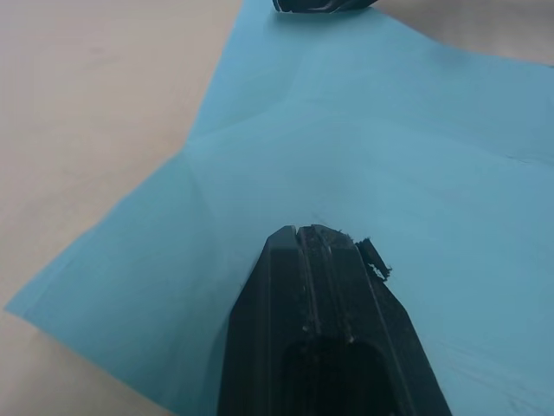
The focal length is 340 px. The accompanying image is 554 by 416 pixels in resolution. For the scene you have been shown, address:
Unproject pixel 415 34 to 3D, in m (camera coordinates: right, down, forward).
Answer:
(0.060, -0.075, 0.145)

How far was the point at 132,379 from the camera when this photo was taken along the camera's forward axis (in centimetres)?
7.3

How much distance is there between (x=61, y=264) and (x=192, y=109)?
0.070 meters

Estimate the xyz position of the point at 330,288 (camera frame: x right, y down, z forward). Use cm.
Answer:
(1.0, 1.5, 6.4)

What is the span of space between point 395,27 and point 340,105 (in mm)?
51

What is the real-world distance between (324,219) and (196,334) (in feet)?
0.159

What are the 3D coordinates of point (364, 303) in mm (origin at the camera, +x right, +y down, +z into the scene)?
(16, 18, 62)

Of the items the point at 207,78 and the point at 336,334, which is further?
the point at 207,78

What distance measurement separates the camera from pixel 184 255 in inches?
3.62

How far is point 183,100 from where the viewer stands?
13.4 centimetres

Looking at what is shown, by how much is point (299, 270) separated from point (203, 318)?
30 millimetres

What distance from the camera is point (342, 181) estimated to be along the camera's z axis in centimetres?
11.1

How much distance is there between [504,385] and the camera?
0.249 feet

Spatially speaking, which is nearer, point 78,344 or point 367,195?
point 78,344

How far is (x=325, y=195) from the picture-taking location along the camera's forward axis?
10.8 centimetres

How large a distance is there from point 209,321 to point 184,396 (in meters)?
0.017

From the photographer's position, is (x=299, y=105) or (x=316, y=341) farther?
(x=299, y=105)

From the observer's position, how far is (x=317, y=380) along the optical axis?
0.055 m

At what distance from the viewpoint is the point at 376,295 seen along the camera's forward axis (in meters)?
0.064

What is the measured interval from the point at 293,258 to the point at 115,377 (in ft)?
0.154

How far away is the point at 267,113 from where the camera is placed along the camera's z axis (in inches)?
5.06
